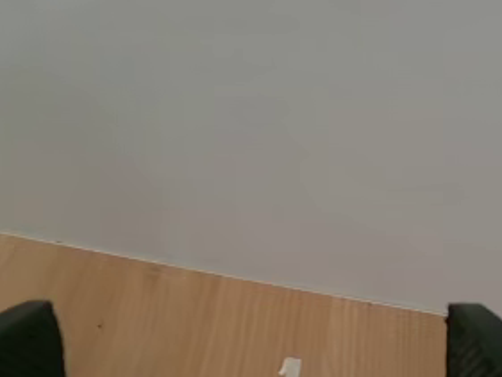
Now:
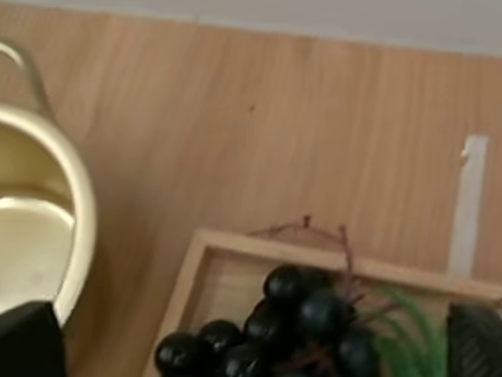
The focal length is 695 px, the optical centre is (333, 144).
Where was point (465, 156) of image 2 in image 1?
[282, 376]
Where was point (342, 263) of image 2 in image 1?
out of view
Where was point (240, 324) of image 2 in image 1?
out of view
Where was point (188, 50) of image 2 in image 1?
[48, 269]
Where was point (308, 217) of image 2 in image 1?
out of view
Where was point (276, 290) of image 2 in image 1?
out of view
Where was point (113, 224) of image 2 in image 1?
out of view
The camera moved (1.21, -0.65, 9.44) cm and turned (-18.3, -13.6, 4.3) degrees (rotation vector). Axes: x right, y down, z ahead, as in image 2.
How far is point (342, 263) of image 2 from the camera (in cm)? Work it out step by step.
Same point in image 1: out of view, so can't triangulate
Depth ≈ 33.0 cm
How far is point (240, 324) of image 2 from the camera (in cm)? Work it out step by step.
Same point in image 1: out of view, so can't triangulate
Depth ≈ 33.4 cm
